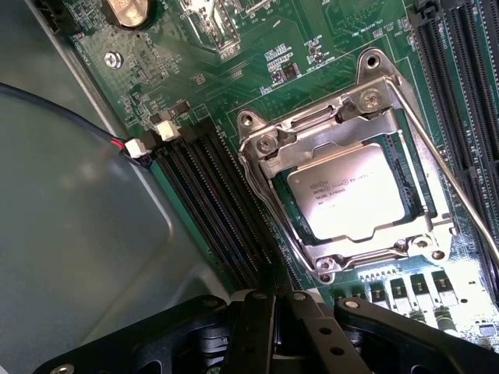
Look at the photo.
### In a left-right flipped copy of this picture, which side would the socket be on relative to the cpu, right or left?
right

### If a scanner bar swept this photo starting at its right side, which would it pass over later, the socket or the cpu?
the socket

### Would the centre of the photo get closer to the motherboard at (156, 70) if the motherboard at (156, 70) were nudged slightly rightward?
yes

